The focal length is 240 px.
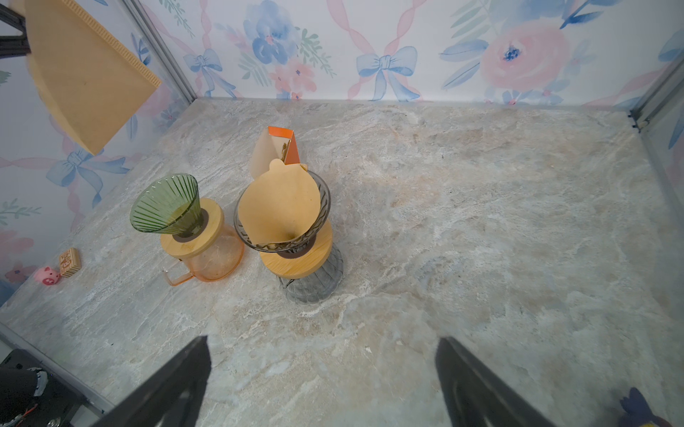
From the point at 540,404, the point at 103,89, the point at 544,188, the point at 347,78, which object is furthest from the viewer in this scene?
the point at 347,78

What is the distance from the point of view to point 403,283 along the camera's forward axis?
0.37 metres

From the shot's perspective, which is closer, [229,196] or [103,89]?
[103,89]

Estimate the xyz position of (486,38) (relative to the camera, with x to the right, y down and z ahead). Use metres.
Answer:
(0.330, -0.333, 0.486)

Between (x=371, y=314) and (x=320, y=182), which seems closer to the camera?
(x=320, y=182)

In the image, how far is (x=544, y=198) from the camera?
398 millimetres

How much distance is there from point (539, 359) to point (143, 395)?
40.2 cm

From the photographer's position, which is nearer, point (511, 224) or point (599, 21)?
point (511, 224)

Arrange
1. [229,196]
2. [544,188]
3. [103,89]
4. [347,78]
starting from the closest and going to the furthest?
[103,89], [544,188], [229,196], [347,78]

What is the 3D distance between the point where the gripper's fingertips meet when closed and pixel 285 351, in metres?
0.29

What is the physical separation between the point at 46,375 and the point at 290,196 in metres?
0.49

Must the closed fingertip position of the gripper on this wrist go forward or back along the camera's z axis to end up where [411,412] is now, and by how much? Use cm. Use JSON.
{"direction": "forward", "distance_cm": 19.0}

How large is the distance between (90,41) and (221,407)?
1.361 ft

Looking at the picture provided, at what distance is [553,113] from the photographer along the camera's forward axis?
49.3cm

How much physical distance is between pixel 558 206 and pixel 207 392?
52.2 centimetres

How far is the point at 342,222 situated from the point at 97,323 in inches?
18.66

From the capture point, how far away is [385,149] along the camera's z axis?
1.739 feet

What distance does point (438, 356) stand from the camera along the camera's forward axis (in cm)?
9.6

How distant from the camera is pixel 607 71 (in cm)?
46.1

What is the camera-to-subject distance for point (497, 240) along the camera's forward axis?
377 millimetres

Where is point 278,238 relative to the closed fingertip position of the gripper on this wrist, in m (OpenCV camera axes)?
(-0.056, -0.020, 0.207)

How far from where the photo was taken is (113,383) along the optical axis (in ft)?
1.21

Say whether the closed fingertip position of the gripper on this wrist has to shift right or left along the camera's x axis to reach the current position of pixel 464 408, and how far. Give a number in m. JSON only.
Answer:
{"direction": "right", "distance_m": 0.048}

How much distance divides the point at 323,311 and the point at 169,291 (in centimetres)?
29.0

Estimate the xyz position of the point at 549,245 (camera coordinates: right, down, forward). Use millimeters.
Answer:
(338, 45, 357)

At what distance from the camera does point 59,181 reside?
0.60 meters

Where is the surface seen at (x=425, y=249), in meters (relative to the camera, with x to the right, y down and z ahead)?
(0.165, 0.056, 0.390)
